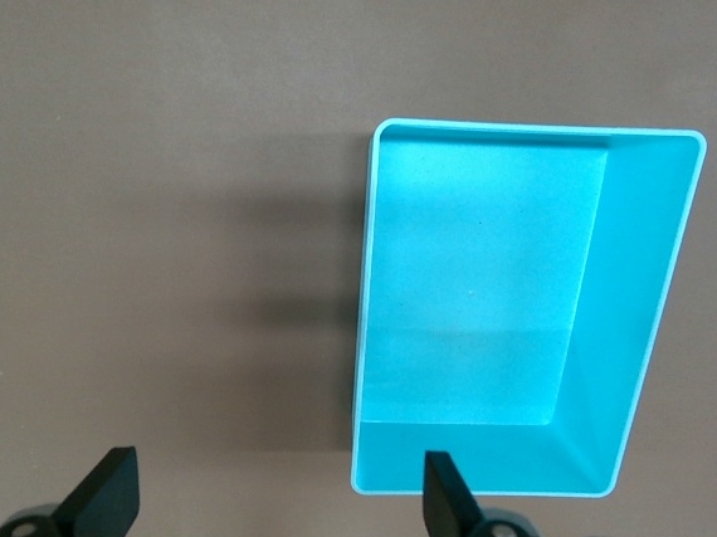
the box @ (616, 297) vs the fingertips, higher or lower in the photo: higher
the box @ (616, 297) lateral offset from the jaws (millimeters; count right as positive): 282
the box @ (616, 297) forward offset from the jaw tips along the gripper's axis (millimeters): 270
